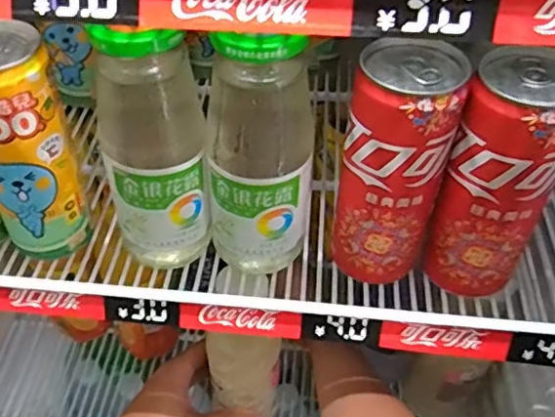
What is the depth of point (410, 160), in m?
0.315
